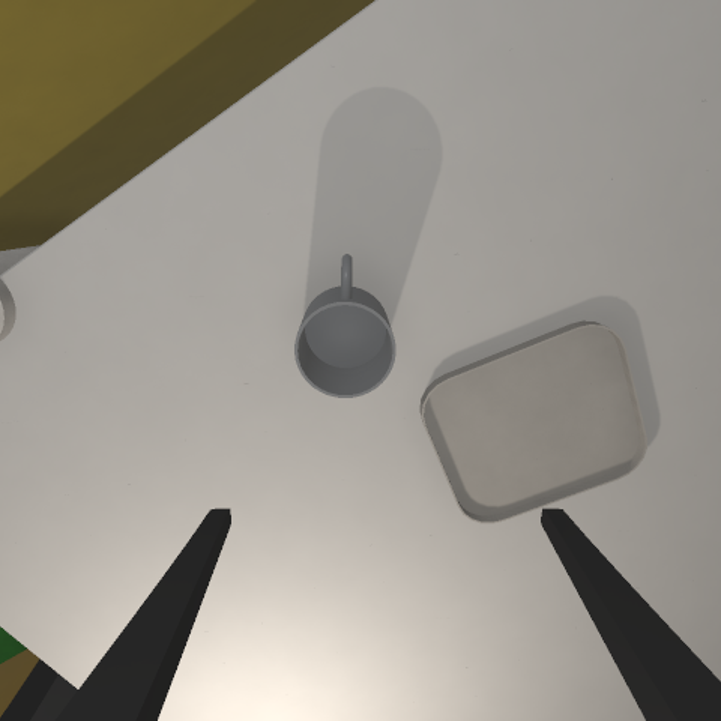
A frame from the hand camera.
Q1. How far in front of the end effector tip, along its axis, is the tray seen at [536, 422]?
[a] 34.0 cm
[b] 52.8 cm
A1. [a] 34.0 cm

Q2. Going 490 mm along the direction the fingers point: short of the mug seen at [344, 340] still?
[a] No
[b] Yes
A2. [a] No

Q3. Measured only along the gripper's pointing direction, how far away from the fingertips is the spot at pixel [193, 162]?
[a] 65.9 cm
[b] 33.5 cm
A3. [b] 33.5 cm

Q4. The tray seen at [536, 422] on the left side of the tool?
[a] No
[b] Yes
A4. [a] No

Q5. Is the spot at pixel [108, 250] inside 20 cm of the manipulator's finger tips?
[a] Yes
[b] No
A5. [b] No

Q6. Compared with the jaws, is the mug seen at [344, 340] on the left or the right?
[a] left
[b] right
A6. [a] left

